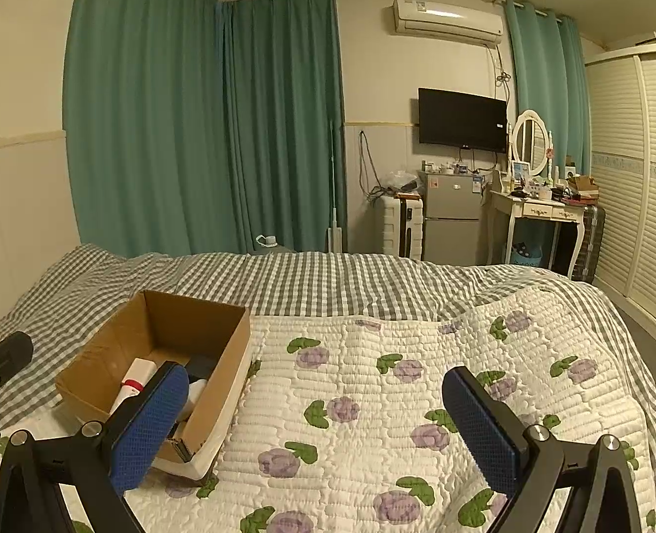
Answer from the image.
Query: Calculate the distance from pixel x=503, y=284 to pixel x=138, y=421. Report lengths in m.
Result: 0.637 m
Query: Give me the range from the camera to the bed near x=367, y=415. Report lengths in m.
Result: 0.355 m
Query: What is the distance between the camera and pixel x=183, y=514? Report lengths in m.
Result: 0.203 m
